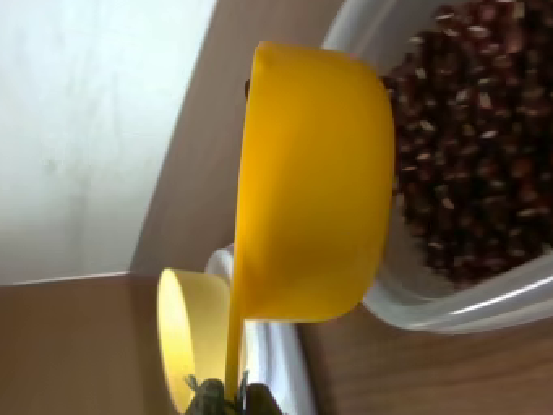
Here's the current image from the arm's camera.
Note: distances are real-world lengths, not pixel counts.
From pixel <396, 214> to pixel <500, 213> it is 0.043 m.
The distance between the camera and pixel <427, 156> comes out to 0.191 m.
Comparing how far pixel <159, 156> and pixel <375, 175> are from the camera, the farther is pixel <159, 156>.
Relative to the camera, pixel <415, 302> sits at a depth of 0.174 m.
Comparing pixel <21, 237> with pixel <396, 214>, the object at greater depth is pixel <21, 237>.
